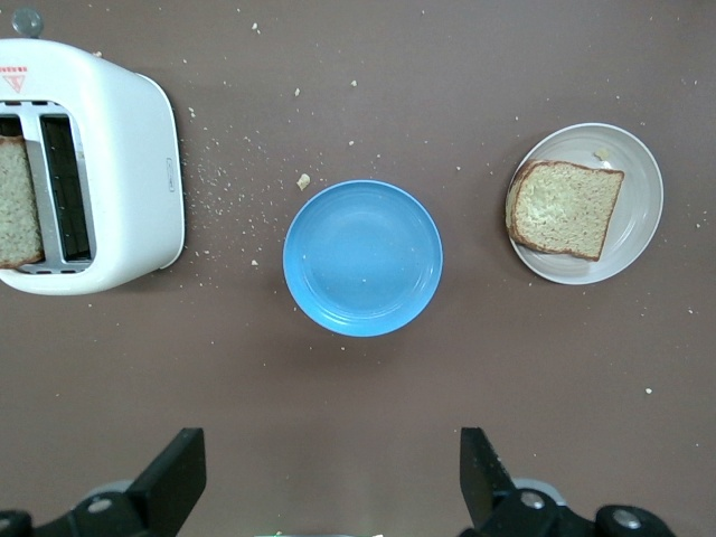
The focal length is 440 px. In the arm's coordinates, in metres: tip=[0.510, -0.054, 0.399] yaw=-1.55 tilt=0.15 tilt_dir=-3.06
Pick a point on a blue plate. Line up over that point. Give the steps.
Blue plate: pixel (361, 248)
Spot straight below the gripper: (350, 247)
Offset right in the picture ≈ 0.015 m
Offset up in the picture ≈ -0.002 m
Picture right, in the arm's axes = (cos(yaw), sin(yaw)) = (cos(-1.55), sin(-1.55)) = (0.021, -1.000)
Picture up, in the arm's axes = (-sin(yaw), cos(yaw)) = (1.000, 0.021)
Move = offset right × picture right + offset up × picture up = 0.015 × (0.021, -1.000) + (-0.002) × (1.000, 0.021) = (-0.002, -0.015) m
New position = tip + move = (0.510, -0.054) + (-0.002, -0.015) = (0.508, -0.069) m
Distance to move = √((-0.002)² + (-0.015)²) = 0.015 m
Already lined up (within 0.02 m)? 0.015 < 0.02, so yes
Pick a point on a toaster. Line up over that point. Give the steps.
Toaster: pixel (93, 120)
Spot straight below the gripper: (350, 247)
Offset right in the picture ≈ -0.213 m
Offset up in the picture ≈ 0.144 m
Picture right, in the arm's axes = (cos(yaw), sin(yaw)) = (cos(-1.55), sin(-1.55)) = (0.021, -1.000)
Picture up, in the arm's axes = (-sin(yaw), cos(yaw)) = (1.000, 0.021)
Move = offset right × picture right + offset up × picture up = -0.213 × (0.021, -1.000) + 0.144 × (1.000, 0.021) = (0.140, 0.216) m
New position = tip + move = (0.510, -0.054) + (0.140, 0.216) = (0.650, 0.162) m
Distance to move = √(0.140² + 0.216²) = 0.257 m
Already lined up (within 0.02 m)? 0.257 ≥ 0.02, so no
